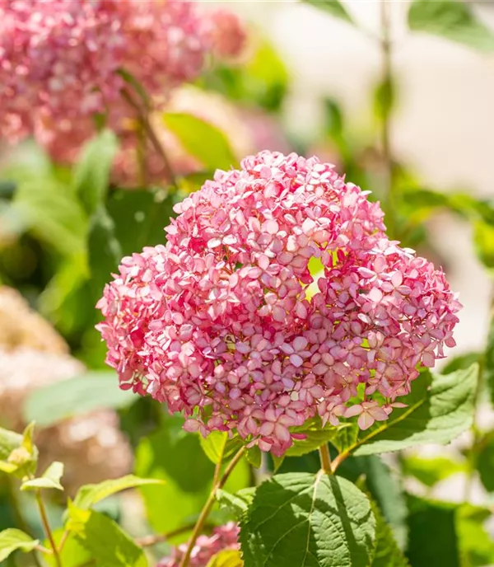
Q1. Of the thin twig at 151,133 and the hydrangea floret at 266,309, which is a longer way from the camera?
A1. The thin twig

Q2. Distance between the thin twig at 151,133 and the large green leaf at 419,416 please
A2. 10.8 in

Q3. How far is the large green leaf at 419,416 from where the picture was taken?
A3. 26.8 in

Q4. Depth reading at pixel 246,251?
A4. 23.9 in

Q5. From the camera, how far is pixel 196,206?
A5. 24.5 in

